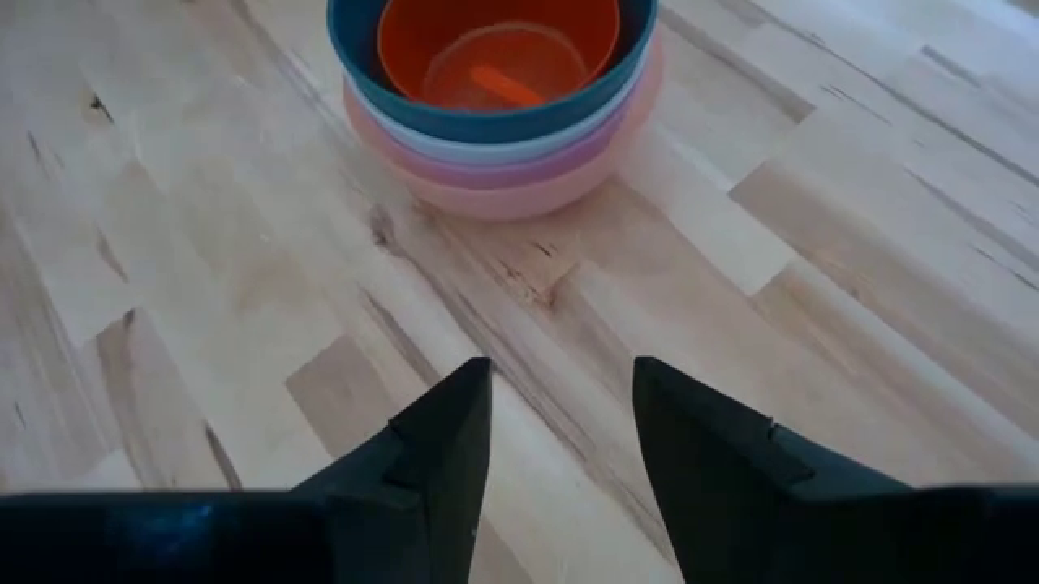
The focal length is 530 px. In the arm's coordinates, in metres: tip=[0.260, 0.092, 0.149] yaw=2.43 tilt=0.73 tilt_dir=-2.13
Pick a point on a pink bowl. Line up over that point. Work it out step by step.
Pink bowl: pixel (517, 201)
Going straight down, the gripper lands at: (581, 447)
Offset right in the picture ≈ -0.027 m
Offset up in the picture ≈ 0.114 m
Picture right, in the arm's axes = (cos(yaw), sin(yaw)) = (cos(2.43), sin(2.43)) = (-0.757, 0.653)
Picture up, in the arm's axes = (-sin(yaw), cos(yaw)) = (-0.653, -0.757)
Move = offset right · picture right + offset up · picture up = -0.027 · (-0.757, 0.653) + 0.114 · (-0.653, -0.757) = (-0.054, -0.104) m
Goal = tip + move = (0.260, 0.092) + (-0.054, -0.104) = (0.206, -0.012) m
Distance to move = √((-0.054)² + (-0.104)²) = 0.117 m
Lined up already (within 0.02 m)? 0.117 ≥ 0.02, so no
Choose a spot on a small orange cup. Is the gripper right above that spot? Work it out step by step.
Small orange cup: pixel (478, 55)
Going straight down, the gripper lands at: (581, 447)
Offset right in the picture ≈ -0.050 m
Offset up in the picture ≈ 0.209 m
Picture right, in the arm's axes = (cos(yaw), sin(yaw)) = (cos(2.43), sin(2.43)) = (-0.757, 0.653)
Picture up, in the arm's axes = (-sin(yaw), cos(yaw)) = (-0.653, -0.757)
Move = offset right · picture right + offset up · picture up = -0.050 · (-0.757, 0.653) + 0.209 · (-0.653, -0.757) = (-0.099, -0.191) m
Goal = tip + move = (0.260, 0.092) + (-0.099, -0.191) = (0.161, -0.099) m
Distance to move = √((-0.099)² + (-0.191)²) = 0.215 m
Lined up (within 0.02 m)? 0.215 ≥ 0.02, so no
